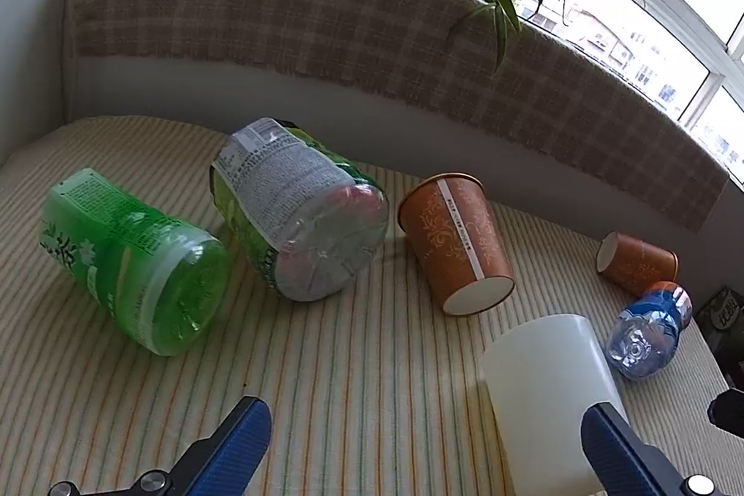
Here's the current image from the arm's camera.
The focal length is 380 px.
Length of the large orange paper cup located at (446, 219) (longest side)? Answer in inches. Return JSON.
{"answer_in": 3.9}
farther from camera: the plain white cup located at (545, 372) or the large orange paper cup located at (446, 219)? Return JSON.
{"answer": "large orange paper cup"}
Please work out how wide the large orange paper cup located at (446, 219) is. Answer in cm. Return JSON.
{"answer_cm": 5.6}
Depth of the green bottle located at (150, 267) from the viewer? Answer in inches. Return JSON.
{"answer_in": 5.1}
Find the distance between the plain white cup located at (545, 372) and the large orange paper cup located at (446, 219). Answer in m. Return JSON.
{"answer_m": 0.118}
